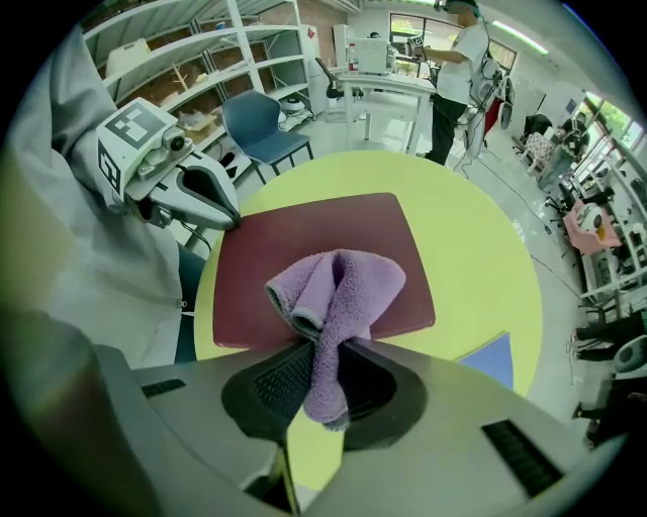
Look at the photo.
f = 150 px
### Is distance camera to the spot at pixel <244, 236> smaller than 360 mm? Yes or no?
yes

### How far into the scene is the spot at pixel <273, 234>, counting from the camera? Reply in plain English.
167 mm, roughly.

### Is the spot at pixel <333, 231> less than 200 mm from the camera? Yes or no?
yes

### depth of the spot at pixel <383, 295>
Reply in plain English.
It's about 103 mm away.

